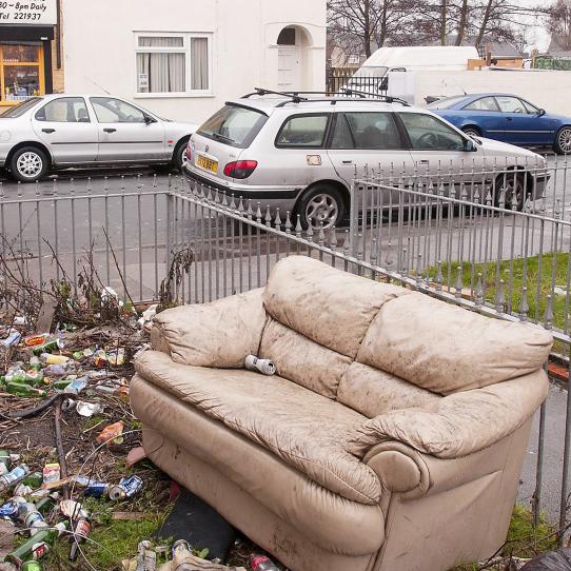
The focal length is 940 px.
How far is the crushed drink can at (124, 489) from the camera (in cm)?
470.3
